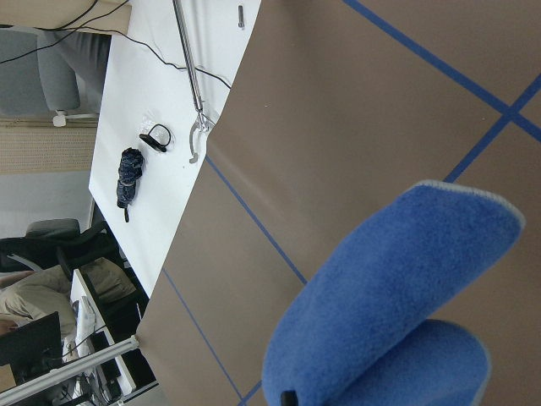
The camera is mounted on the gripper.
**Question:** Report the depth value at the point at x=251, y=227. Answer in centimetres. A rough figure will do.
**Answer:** 76 centimetres.

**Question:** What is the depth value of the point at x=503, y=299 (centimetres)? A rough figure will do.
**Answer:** 45 centimetres.

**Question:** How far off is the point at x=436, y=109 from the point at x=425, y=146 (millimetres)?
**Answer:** 46 millimetres.

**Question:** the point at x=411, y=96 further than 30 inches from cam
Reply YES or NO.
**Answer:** NO.

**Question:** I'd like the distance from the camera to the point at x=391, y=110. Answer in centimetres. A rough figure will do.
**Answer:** 51 centimetres.

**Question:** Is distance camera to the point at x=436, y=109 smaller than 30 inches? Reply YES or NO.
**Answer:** YES.

